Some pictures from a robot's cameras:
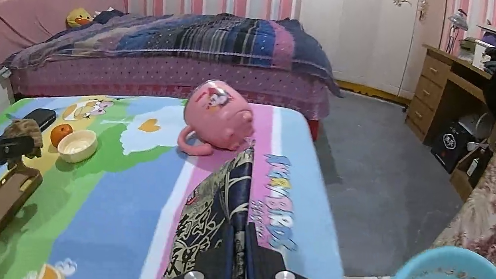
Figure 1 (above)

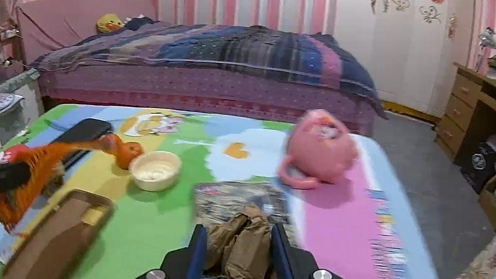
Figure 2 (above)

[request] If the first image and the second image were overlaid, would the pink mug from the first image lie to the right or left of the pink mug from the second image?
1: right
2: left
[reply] 2
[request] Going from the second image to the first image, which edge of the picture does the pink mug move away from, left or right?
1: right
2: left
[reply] 1
